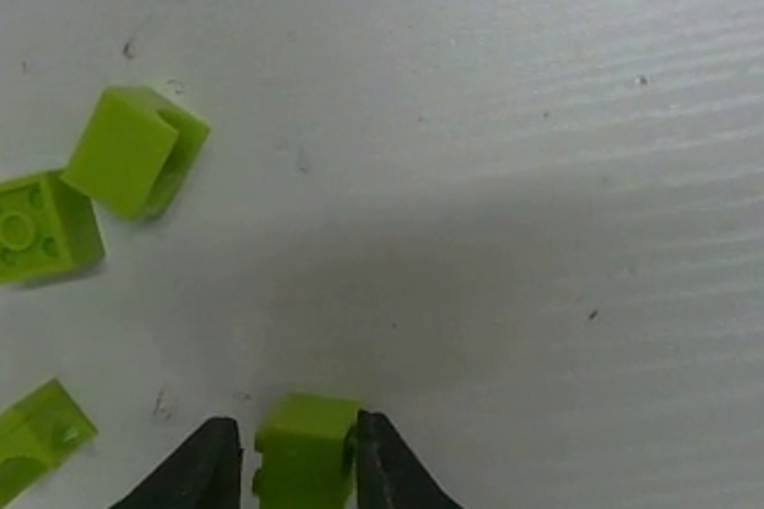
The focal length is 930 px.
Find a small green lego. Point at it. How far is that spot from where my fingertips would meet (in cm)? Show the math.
Where the fingertips would meet: at (297, 434), depth ≈ 14.9 cm
Small green lego: at (141, 143), depth ≈ 13.5 cm
Ahead = object depth − fingertip depth = 13.5 − 14.9 = -1.4 cm
Right of the fingertips ≈ -2.2 cm
Down from the fingertips ≈ -4.4 cm
Straight-line distance = √(ahead² + right² + down²) = √((-1.4)² + (-2.2)² + (-4.4)²) = 5.1 cm
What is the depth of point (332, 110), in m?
0.144
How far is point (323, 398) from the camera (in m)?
0.155
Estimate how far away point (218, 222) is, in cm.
15.2
